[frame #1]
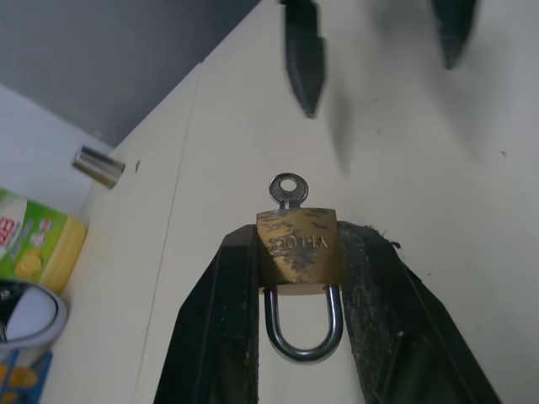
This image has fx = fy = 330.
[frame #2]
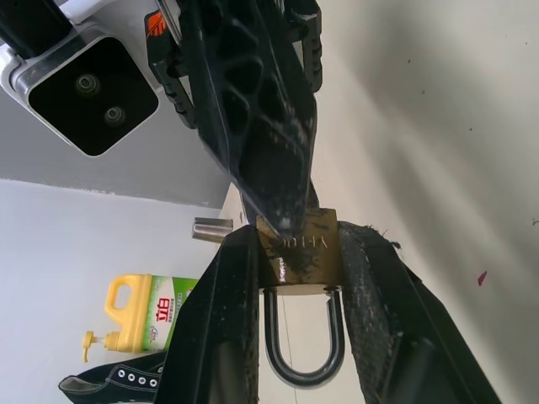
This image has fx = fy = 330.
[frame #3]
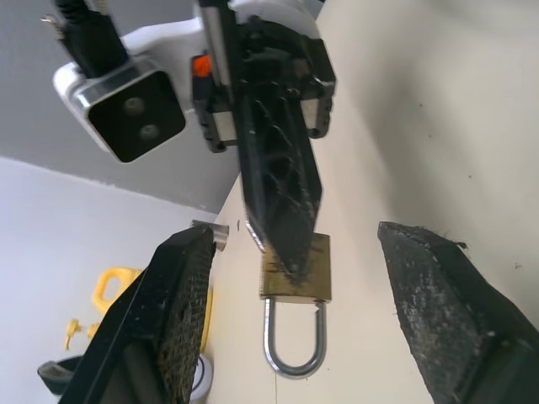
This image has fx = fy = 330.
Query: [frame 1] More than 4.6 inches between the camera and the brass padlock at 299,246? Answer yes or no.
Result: No.
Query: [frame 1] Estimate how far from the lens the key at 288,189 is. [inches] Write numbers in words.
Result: Four inches.
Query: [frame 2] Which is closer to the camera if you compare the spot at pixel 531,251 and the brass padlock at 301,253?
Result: The brass padlock at 301,253.
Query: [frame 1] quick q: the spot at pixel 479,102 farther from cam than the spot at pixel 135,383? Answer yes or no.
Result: No.
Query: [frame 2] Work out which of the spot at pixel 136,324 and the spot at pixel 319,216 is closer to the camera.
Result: The spot at pixel 319,216.
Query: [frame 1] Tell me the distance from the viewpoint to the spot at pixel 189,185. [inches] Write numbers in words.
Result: Fifteen inches.
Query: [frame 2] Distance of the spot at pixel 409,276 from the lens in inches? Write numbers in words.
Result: Three inches.
